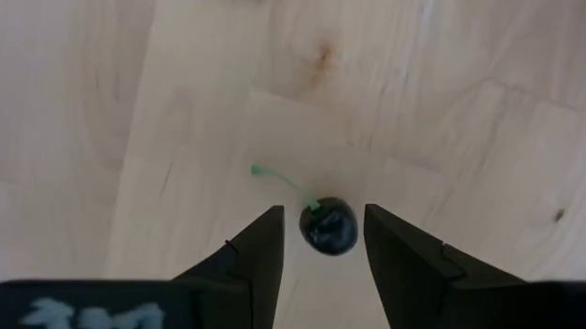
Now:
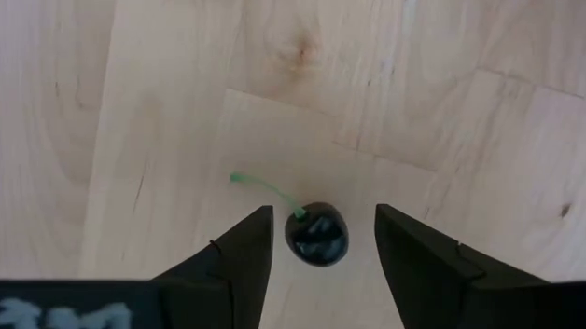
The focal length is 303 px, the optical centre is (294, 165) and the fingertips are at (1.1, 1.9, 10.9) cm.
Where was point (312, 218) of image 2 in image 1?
[326, 211]
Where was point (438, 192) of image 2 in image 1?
[442, 192]
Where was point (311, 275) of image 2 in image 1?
[322, 263]
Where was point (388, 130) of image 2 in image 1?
[399, 133]
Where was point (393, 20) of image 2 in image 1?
[409, 31]
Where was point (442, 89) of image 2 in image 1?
[451, 98]
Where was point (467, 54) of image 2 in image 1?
[476, 66]
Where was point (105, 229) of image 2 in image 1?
[133, 215]
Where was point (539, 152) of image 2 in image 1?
[538, 160]
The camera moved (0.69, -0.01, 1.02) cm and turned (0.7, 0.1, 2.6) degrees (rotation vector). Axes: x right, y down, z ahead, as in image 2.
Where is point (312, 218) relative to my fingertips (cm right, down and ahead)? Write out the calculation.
Match in image 1: (326, 211)
Lens distortion: small
With the camera's turn undone = (326, 211) rotated by (-0.7, -0.1, -2.6) degrees = (328, 213)
Parallax in x = 328 - 312 = 16 px
Pixels from centre = 328 - 294 = 34 px
Depth = (focal length * move right - pixels from centre * move ahead) / parallax = (303 * 0.69 - 34 * 1.02) / 16 = (209.07 - 34.68) / 16 = 174.39 / 16 = 10.9 cm
Right of the camera = (x - centre x) * depth / focal length = (312 - 294) * 10.9 / 303 = 0.6 cm
Down from the camera = (y - centre y) * depth / focal length = (218 - 165) * 10.9 / 303 = 1.9 cm
Offset = (right, down, depth) - fingertips = (0.6, 1.9, 10.9) - (1.1, 1.9, 10.9) = (-0.5, 0.0, 0.0) cm
Is that point where the fingertips would close? yes
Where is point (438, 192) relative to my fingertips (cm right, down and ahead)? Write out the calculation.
Match in image 1: (442, 192)
Lens distortion: small
With the camera's turn undone = (442, 192) rotated by (-0.7, -0.1, -2.6) degrees = (443, 189)
Parallax in x = 443 - 438 = 5 px, too small to triangulate
Depth: about 12.6 cm
Right of the camera = (x - centre x) * depth / focal length = (438 - 294) * 12.6 / 303 = 6.0 cm
Down from the camera = (y - centre y) * depth / focal length = (192 - 165) * 12.6 / 303 = 1.1 cm
Offset = (right, down, depth) - fingertips = (6.0, 1.1, 12.6) - (1.1, 1.9, 10.9) = (4.9, -0.8, 1.7) cm
Is that point where the fingertips would close? no
